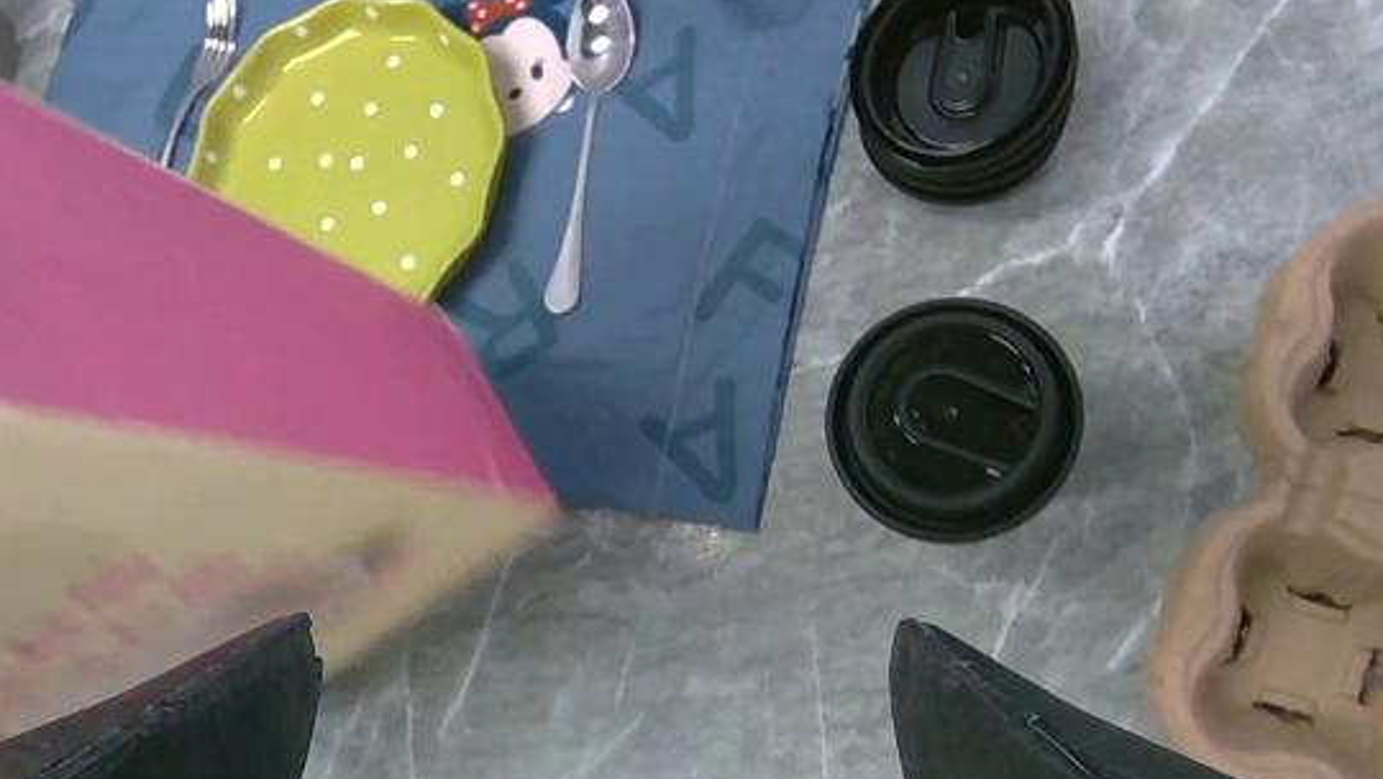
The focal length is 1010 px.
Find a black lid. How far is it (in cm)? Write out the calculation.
Location: (954, 413)
Edge pixels: (828, 421), (1082, 421)
Apparent size = 1082 − 828 = 254 px
Real size ≈ 8.7 cm
Depth = focal length × real size / apparent size = 1010 × 8.7 / 254 = 34.6 cm
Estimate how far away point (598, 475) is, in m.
0.493
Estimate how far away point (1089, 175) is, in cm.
44.6
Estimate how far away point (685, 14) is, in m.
0.507
